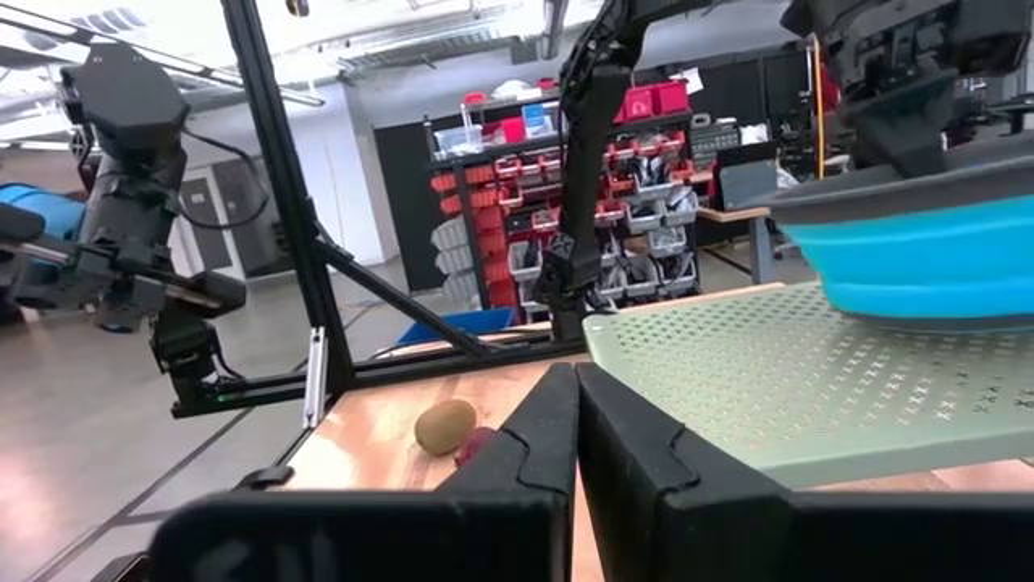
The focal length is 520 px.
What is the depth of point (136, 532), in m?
2.014
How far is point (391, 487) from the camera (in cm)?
52.1
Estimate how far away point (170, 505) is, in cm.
217.3
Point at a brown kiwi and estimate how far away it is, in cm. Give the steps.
Position in the image: (446, 421)
Opposite edges: (423, 447), (467, 403)
Size in the image = √((467 − 423)² + (447 − 403)²) = 62 px
Physical size ≈ 6.7 cm
Depth = focal length × physical size ÷ size in the image = 520 × 6.7 ÷ 62 = 56.2 cm
